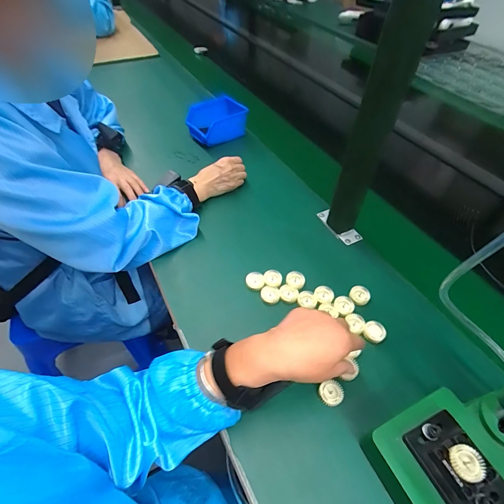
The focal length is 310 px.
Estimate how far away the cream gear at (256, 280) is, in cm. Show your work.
Opposite edges: (245, 281), (264, 281)
Real size ≈ 3.3 cm
Size in pixels = 264 − 245 = 19 px
Depth = focal length × real size / size in pixels = 310 × 3.3 / 19 = 53.8 cm
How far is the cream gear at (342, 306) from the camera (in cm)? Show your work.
Opposite edges: (337, 296), (350, 313)
Real size ≈ 3.4 cm
Size in pixels = √((350 − 337)² + (313 − 296)²) = 21 px
Depth = focal length × real size / size in pixels = 310 × 3.4 / 21 = 50.2 cm
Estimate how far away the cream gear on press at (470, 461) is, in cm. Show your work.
Opposite edges: (467, 444), (467, 482)
Real size ≈ 3.9 cm
Size in pixels = 482 − 444 = 38 px
Depth = focal length × real size / size in pixels = 310 × 3.9 / 38 = 31.8 cm
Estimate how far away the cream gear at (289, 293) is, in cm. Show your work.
Opposite edges: (279, 294), (299, 294)
Real size ≈ 3.2 cm
Size in pixels = 299 − 279 = 20 px
Depth = focal length × real size / size in pixels = 310 × 3.2 / 20 = 49.6 cm
